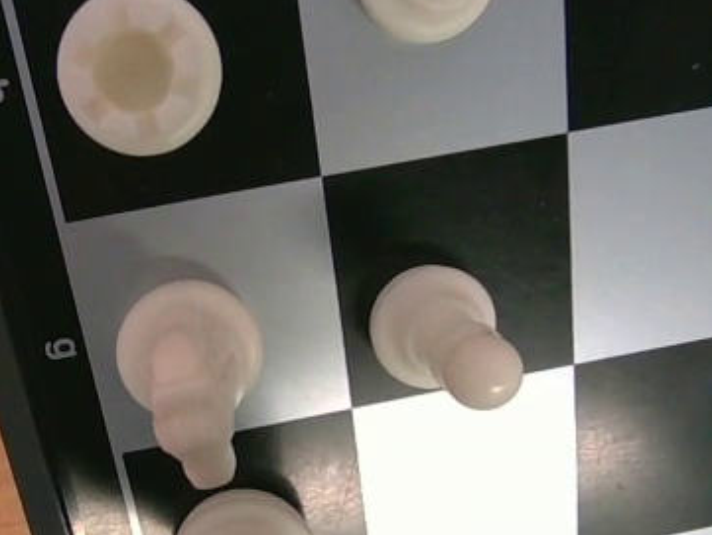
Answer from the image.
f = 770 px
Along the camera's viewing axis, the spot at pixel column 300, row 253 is 98 millimeters out.
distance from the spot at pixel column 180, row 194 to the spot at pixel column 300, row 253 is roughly 17 millimeters
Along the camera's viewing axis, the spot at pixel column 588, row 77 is 101 millimeters out.
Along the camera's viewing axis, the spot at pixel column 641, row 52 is 102 millimeters out.
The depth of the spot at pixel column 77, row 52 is 80 millimeters.
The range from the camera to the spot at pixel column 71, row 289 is 91 millimeters.
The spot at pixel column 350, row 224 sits 98 millimeters from the camera.
